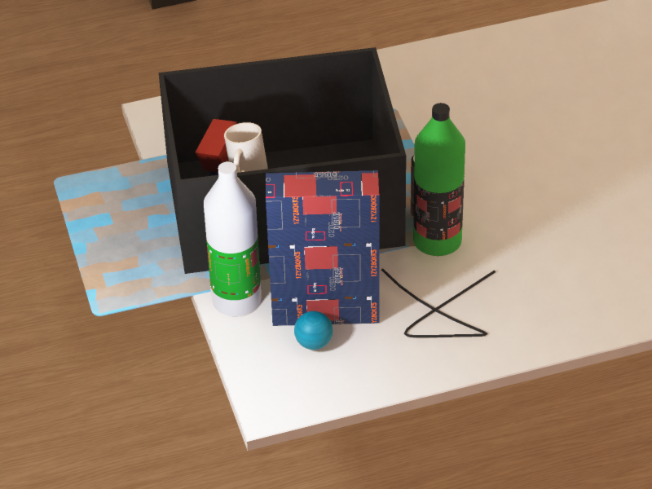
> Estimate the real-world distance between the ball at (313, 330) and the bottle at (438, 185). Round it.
1 foot
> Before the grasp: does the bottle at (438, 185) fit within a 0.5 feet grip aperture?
yes
